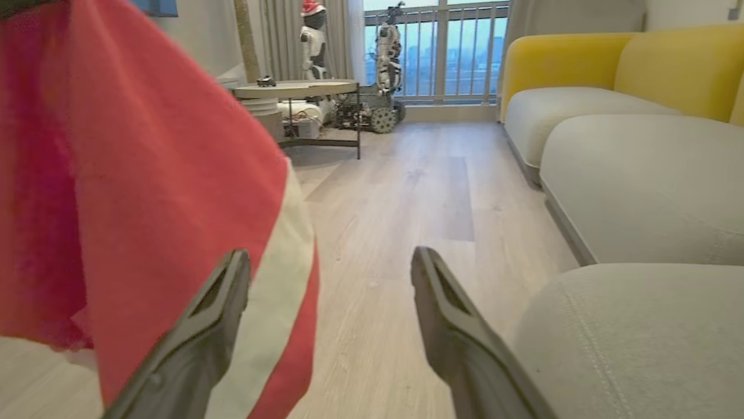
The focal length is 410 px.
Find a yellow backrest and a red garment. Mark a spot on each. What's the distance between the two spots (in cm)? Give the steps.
Yellow backrest: pixel (682, 65), depth ≈ 171.0 cm
Red garment: pixel (108, 190), depth ≈ 19.0 cm
Gap across the image ≈ 170.6 cm
Depth gap = 171.0 − 19.0 = 152.0 cm
Total distance = √(gap across the image² + depth gap²) = √(170.6² + 152.0²) = 228.5 cm
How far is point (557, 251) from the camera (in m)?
1.28
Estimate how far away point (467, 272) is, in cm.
119.6
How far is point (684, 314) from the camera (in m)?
0.39
